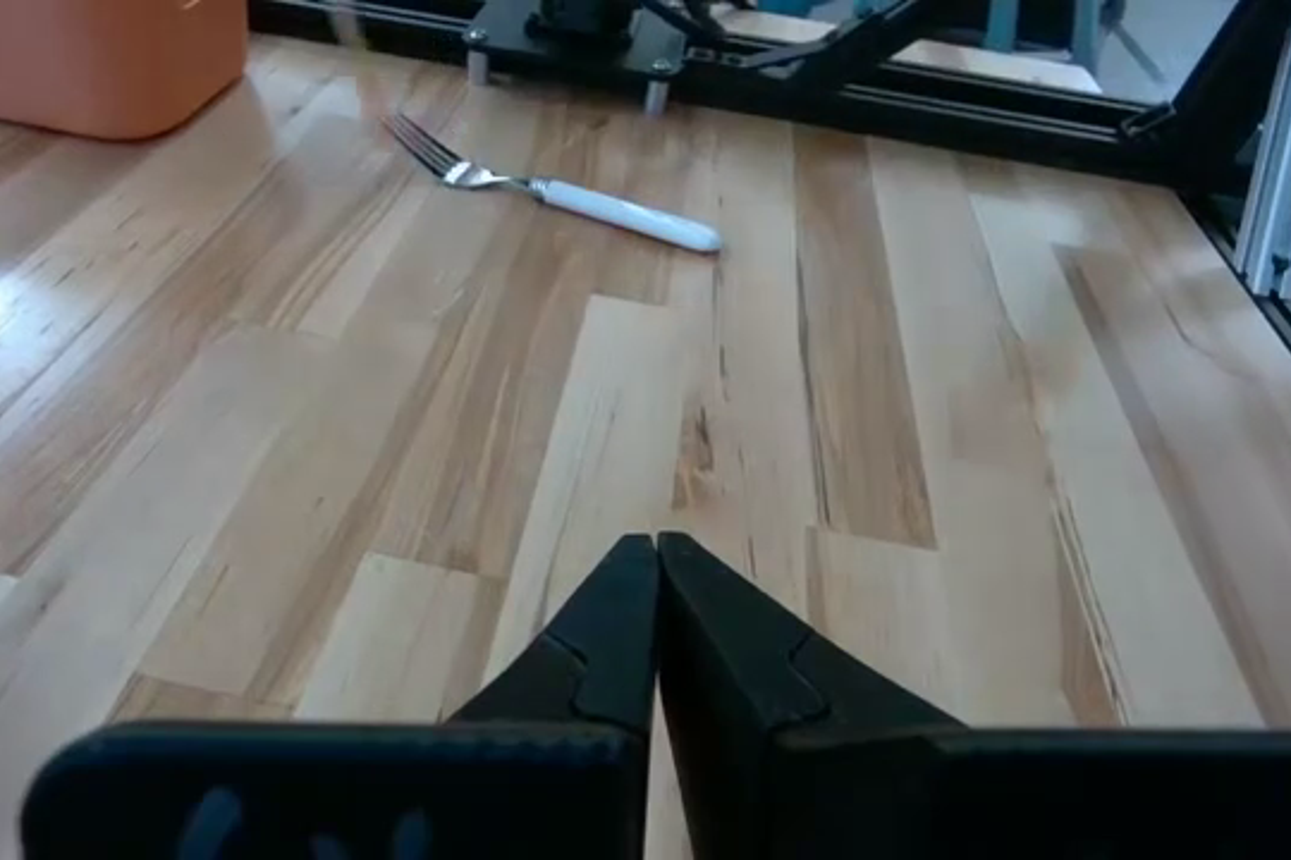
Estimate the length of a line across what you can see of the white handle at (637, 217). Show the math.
Real size ≈ 8.7 cm
Opposite edges: (544, 188), (719, 244)
Apparent size = sqrt((719 - 544)^2 + (244 - 188)^2) = 184 px
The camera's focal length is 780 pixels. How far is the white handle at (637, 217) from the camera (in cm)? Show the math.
Distance = focal length * real size / apparent size = 780 * 8.7 / 184 = 36.9 cm
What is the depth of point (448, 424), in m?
0.268
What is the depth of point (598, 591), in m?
0.084
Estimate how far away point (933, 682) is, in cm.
21.8
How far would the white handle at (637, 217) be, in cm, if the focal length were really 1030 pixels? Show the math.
Distance = focal length * real size / apparent size = 1030 * 8.7 / 184 = 48.7 cm
